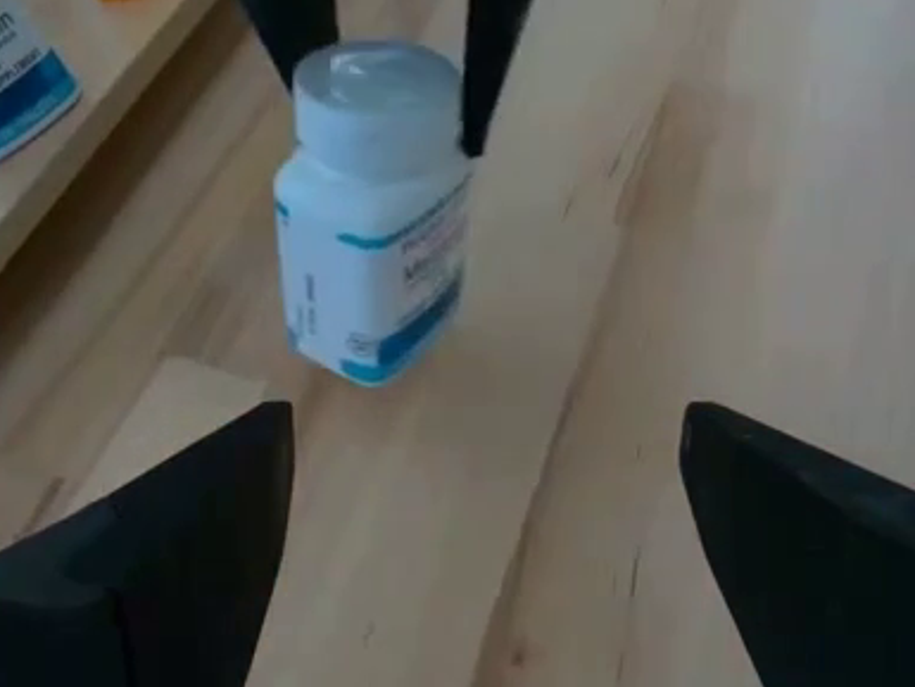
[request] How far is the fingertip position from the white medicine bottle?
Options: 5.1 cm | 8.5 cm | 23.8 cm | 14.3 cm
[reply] 8.5 cm
